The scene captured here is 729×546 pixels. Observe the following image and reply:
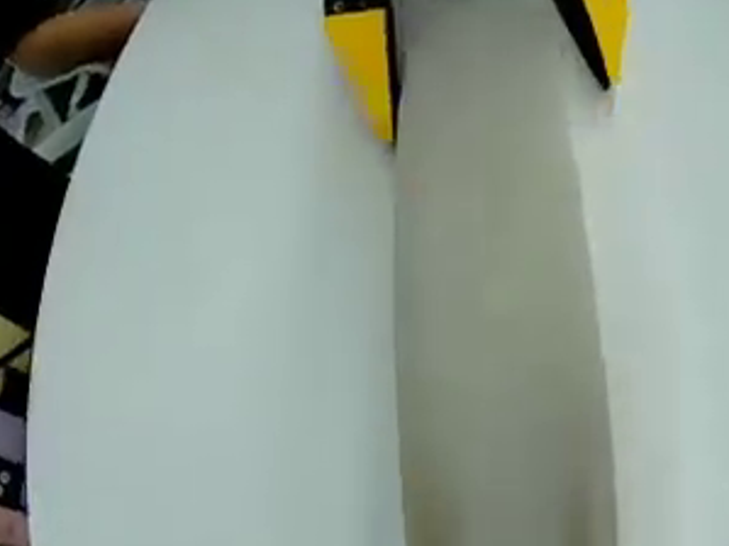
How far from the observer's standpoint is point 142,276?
0.721 feet

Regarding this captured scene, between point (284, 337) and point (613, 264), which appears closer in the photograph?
point (613, 264)

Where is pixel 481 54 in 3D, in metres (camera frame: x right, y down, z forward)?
(0.037, -0.080, 0.172)

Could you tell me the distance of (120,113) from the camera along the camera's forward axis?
27.8 cm

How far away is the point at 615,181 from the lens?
0.166m

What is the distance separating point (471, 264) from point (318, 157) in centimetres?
9.6

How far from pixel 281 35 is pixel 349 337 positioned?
0.173 metres

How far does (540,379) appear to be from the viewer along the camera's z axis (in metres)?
0.123

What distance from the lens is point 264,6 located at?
10.69 inches

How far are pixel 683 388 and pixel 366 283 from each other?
11.2 centimetres

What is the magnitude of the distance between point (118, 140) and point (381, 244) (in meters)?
0.187

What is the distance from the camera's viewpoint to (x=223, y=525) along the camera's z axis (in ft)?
0.548

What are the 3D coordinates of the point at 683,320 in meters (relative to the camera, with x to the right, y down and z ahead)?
(0.101, 0.013, 0.141)

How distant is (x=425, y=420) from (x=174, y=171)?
0.178 meters

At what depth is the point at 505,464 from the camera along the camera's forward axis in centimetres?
11.8

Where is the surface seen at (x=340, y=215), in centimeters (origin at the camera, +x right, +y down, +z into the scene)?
(-1.0, -2.2, 19.5)

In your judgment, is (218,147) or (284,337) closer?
(284,337)

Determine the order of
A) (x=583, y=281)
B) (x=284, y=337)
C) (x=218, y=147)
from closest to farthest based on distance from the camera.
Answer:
(x=583, y=281) → (x=284, y=337) → (x=218, y=147)

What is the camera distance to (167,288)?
21.2 cm

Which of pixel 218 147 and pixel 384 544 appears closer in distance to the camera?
pixel 384 544

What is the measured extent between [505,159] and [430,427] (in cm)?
8.2

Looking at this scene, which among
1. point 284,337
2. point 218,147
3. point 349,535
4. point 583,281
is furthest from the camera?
point 218,147

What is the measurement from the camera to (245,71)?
25.0cm
